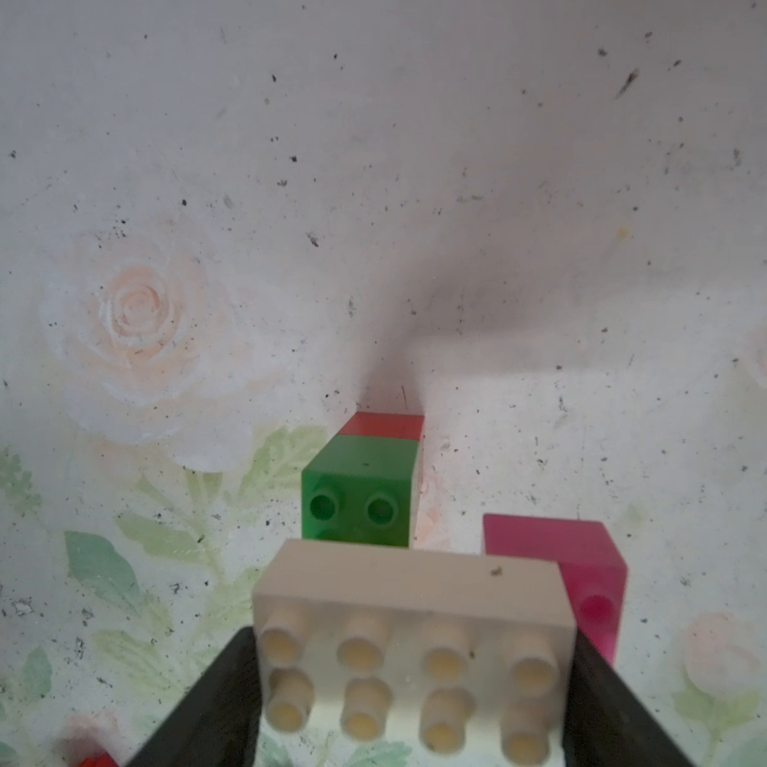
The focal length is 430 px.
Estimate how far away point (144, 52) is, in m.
0.18
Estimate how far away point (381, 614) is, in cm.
8.2
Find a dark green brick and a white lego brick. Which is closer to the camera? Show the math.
Dark green brick: at (359, 480), depth ≈ 12.2 cm
White lego brick: at (415, 645), depth ≈ 8.3 cm
Comparison: 8.3 < 12.2
Closer to the camera: white lego brick
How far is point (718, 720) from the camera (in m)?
0.21
